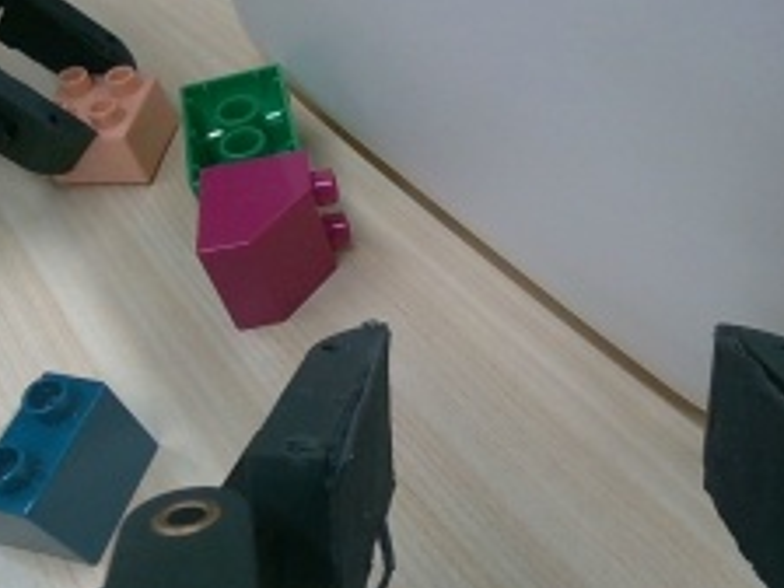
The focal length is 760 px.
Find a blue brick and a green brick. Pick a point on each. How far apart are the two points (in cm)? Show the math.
Blue brick: pixel (47, 498), depth ≈ 15.3 cm
Green brick: pixel (236, 106), depth ≈ 23.3 cm
Difference in the image plane ≈ 10.3 cm
Depth difference = 23.3 - 15.3 = 8.0 cm
Distance = √(difference in the image plane² + depth difference²) = √(10.3² + 8.0²) = 13.0 cm
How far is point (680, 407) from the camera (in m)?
0.18
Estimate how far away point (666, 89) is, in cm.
12.2
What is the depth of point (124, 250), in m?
0.23
